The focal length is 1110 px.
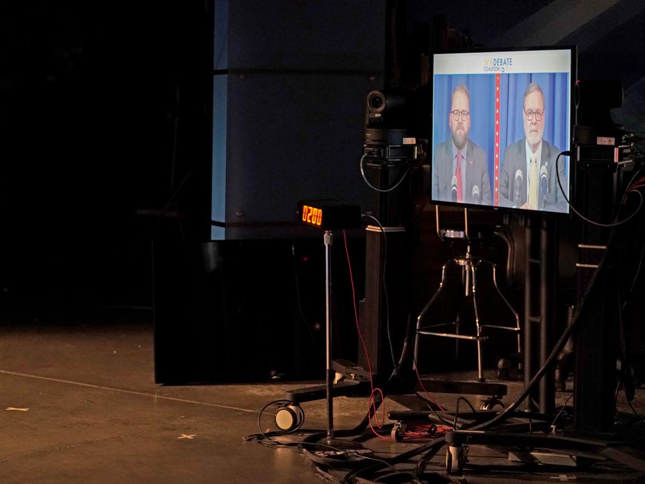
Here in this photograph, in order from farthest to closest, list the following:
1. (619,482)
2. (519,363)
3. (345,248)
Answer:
(519,363) > (345,248) > (619,482)

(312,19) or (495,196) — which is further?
(312,19)

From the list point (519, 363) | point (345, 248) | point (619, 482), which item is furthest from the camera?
point (519, 363)

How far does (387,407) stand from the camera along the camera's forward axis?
537 centimetres

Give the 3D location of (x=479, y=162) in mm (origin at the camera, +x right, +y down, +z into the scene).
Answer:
(676, -343, 4762)

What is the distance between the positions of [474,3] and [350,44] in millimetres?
2182

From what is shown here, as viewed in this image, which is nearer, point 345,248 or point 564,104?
point 564,104

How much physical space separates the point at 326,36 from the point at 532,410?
2347 mm

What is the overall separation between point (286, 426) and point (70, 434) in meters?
0.93

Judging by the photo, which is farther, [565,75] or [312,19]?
[312,19]

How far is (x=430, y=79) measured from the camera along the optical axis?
499 cm

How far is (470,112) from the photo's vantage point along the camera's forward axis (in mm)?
4828

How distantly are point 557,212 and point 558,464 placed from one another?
100 centimetres

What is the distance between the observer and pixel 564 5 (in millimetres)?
7827

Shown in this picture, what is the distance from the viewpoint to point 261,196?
19.7 ft

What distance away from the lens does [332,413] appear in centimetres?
466

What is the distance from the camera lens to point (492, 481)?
13.8 ft

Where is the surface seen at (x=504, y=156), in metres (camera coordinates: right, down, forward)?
(0.76, -0.36, 4.65)

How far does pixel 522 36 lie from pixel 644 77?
932mm

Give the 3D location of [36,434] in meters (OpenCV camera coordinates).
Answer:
(-1.23, 0.83, 4.73)

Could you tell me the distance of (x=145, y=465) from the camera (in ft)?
14.2

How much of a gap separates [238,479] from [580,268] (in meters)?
1.56

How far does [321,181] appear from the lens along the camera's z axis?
609cm
